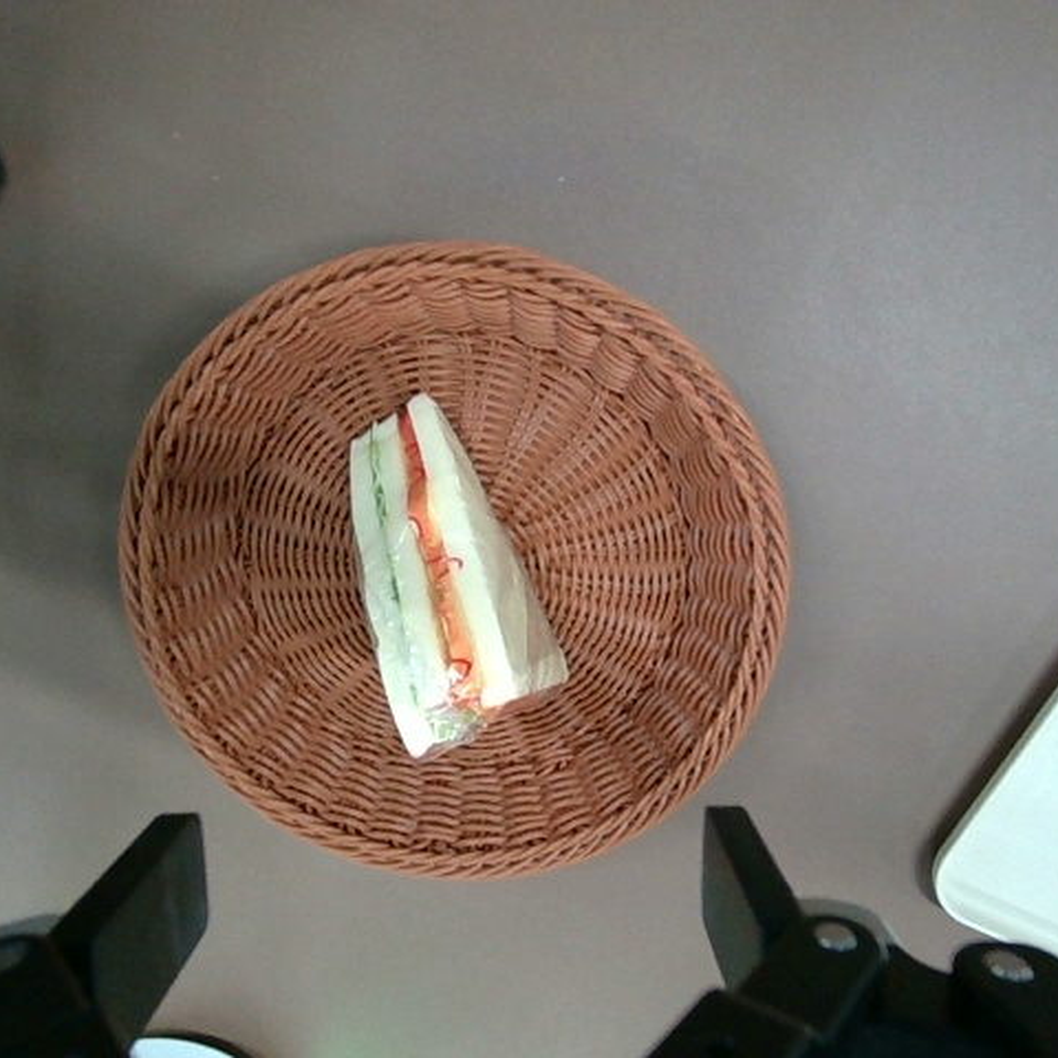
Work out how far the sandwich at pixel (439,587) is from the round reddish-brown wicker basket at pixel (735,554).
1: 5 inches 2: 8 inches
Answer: 1
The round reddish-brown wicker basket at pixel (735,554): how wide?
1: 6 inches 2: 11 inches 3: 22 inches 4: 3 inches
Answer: 2
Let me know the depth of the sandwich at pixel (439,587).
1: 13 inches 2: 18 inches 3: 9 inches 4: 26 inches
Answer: 1
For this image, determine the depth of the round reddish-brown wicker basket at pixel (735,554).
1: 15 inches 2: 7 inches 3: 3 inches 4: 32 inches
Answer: 1
